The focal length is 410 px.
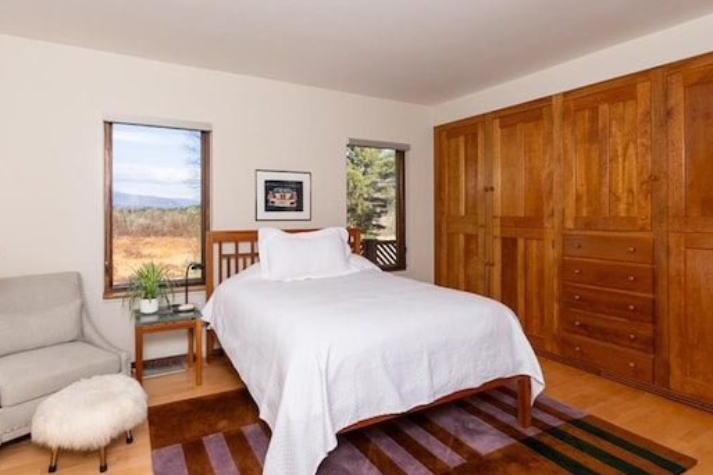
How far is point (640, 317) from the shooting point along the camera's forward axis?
312 centimetres

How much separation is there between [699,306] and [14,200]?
478 centimetres

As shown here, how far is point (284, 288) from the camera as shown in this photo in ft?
9.61

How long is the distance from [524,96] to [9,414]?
4.43 meters

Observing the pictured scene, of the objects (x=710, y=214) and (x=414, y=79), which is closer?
(x=710, y=214)

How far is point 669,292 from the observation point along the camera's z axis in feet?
9.70

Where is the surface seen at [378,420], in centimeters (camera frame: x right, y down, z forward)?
(10, 87, 201)

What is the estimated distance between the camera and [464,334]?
7.47 ft

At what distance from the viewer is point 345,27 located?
9.00 feet

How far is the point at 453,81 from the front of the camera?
157 inches

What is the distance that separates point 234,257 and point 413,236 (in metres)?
2.14

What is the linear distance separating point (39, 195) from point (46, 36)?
3.76 feet

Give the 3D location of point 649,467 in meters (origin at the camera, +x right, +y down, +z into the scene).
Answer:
(1.46, 1.14, 2.16)

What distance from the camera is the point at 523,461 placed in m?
2.18

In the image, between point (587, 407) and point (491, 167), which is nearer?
point (587, 407)

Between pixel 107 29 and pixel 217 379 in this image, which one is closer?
pixel 107 29

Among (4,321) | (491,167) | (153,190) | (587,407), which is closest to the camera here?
(4,321)

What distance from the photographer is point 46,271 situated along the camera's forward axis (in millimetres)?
2974

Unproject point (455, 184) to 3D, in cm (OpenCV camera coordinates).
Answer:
(110, -61, 464)

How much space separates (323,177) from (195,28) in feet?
6.09

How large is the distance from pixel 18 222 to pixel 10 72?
1080 mm

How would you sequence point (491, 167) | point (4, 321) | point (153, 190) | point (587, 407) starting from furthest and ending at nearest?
1. point (491, 167)
2. point (153, 190)
3. point (587, 407)
4. point (4, 321)

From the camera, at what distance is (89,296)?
316 centimetres
